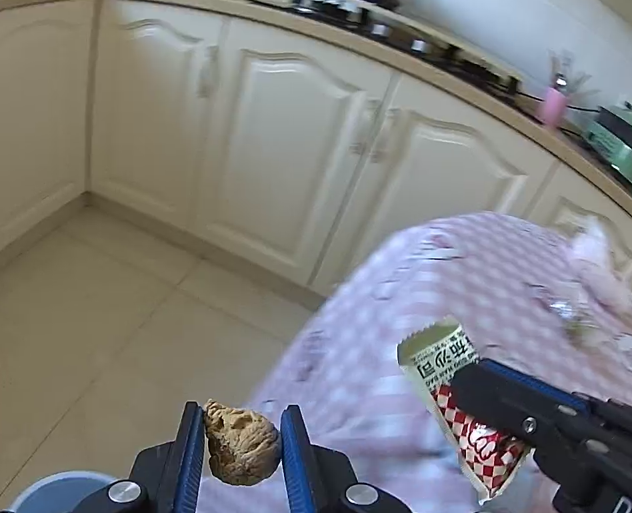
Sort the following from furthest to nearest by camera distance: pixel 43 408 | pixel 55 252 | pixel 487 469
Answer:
pixel 55 252, pixel 43 408, pixel 487 469

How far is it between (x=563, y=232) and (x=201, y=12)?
0.996 meters

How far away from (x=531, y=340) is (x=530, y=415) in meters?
0.192

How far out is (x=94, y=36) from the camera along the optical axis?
92.0cm

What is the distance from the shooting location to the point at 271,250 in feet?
3.844

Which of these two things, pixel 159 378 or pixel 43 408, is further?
pixel 159 378

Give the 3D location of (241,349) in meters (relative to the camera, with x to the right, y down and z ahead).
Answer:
(-0.196, 0.244, 1.055)

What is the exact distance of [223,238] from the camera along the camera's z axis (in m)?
1.196

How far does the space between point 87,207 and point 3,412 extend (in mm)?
815

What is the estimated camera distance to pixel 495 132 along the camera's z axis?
2.700ft

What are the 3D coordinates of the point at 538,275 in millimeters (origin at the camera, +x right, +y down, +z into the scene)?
(224, 11, 370)

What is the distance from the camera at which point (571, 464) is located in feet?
0.267

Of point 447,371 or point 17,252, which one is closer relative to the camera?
point 447,371

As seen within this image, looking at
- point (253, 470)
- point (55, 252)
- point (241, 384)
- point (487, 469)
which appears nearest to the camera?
point (253, 470)

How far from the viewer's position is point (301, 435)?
10.0 cm

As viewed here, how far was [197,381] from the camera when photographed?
0.929m

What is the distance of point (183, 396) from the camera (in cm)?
88.5

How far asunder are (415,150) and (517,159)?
0.782ft

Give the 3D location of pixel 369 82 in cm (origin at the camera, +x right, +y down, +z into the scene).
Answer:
(12.8, -38.2, 85.1)

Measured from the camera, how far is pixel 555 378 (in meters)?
0.257

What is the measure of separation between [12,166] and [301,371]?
95.2 centimetres

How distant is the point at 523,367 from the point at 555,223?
779 millimetres

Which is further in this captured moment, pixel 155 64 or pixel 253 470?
pixel 155 64
